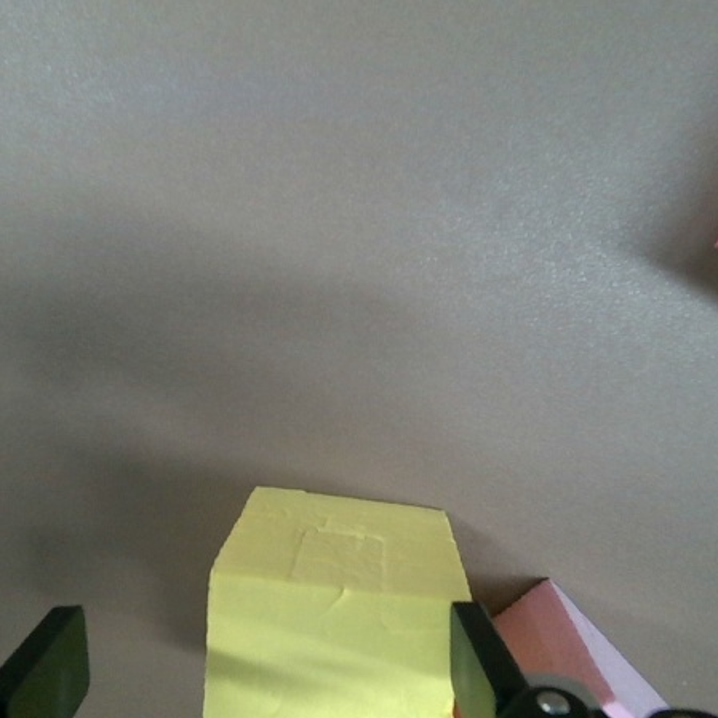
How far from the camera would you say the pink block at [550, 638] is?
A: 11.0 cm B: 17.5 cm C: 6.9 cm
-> B
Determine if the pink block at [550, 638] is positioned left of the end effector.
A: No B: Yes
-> A
